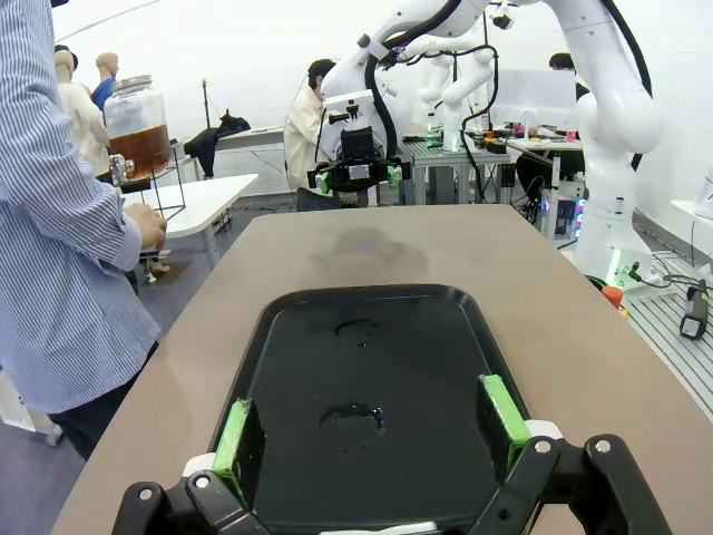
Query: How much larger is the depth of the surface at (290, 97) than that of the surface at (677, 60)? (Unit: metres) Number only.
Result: 1.97
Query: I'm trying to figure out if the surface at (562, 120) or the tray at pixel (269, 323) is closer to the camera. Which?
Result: tray at pixel (269, 323)
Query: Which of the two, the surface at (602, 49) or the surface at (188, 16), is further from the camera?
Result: surface at (188, 16)
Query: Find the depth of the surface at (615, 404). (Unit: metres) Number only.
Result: 0.33
